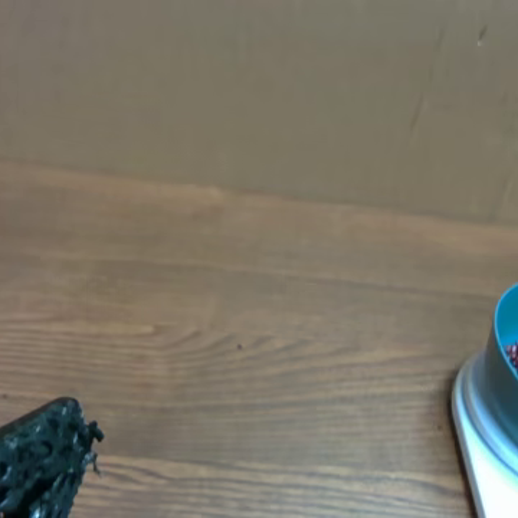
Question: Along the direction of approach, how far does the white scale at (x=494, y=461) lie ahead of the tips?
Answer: 0.162 metres.

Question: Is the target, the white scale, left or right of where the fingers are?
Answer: Right.

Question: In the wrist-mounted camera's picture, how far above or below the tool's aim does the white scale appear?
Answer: Down by 0.199 metres.

